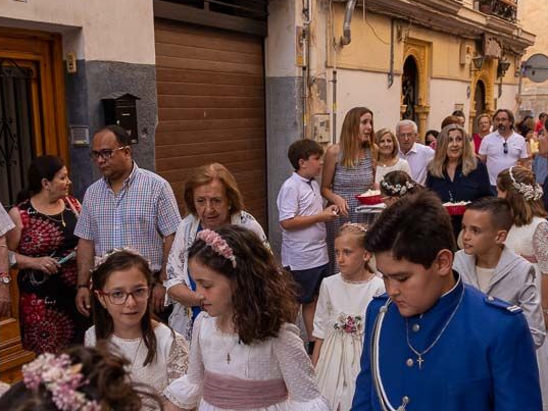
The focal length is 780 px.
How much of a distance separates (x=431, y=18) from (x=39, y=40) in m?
9.31

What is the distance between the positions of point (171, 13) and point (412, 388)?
6.25m

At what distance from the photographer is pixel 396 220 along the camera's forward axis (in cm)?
240

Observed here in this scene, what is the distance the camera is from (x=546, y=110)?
27.3 m

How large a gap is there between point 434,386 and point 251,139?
773 cm

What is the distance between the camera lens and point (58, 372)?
5.07 feet

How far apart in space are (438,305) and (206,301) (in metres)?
0.91

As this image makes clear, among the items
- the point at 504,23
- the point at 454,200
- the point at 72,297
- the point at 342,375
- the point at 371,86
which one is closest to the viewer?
the point at 342,375

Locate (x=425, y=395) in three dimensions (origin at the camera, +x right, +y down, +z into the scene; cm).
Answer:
(48, 60, 239)

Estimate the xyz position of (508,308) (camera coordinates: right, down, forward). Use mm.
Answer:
(745, 326, 2412)

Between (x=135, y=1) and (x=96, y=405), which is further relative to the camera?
(x=135, y=1)

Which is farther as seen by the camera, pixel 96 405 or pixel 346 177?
pixel 346 177

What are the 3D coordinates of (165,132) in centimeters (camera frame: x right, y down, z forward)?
(-107, -72, 791)

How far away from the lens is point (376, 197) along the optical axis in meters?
6.64

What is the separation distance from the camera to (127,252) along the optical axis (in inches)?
136

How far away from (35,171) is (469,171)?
3.73 metres

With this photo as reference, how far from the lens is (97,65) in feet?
21.6

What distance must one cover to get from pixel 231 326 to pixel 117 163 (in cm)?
224

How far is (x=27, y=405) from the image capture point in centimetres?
153

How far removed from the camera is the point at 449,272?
2447 mm

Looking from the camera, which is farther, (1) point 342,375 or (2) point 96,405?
(1) point 342,375

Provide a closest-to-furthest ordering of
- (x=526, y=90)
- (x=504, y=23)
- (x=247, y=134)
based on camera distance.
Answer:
1. (x=247, y=134)
2. (x=504, y=23)
3. (x=526, y=90)

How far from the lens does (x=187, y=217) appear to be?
4858 mm
